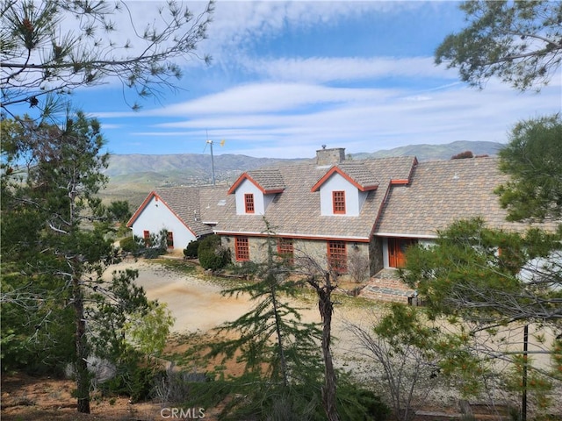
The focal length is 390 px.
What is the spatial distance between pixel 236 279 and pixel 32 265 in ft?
47.0

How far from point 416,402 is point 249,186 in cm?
1580

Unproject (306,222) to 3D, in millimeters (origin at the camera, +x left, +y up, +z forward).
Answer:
(-1307, -619, 20266)

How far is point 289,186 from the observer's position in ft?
77.0

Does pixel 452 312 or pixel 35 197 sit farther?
pixel 35 197

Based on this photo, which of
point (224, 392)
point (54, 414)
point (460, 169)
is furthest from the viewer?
point (460, 169)

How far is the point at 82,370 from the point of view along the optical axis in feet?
25.5

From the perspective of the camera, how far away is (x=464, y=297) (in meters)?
5.75

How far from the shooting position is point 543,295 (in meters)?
6.22

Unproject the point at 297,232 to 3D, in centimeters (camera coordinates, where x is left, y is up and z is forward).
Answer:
(-83, -115, 1994)

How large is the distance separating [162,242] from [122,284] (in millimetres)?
20228

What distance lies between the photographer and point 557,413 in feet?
26.3

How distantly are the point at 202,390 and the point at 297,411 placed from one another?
174 cm

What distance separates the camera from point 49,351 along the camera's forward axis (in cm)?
746

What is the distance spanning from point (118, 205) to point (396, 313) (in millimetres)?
5814

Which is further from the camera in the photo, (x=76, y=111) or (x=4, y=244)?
(x=4, y=244)

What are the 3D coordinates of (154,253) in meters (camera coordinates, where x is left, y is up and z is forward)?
(3.09, -1.04, 9.45)

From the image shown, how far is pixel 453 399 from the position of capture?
934 cm

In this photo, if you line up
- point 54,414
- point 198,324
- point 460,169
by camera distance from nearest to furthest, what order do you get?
point 54,414, point 198,324, point 460,169

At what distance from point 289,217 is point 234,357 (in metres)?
10.3

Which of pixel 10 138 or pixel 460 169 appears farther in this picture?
pixel 460 169

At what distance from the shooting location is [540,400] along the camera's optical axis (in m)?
4.09

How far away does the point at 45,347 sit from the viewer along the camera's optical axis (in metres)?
7.03
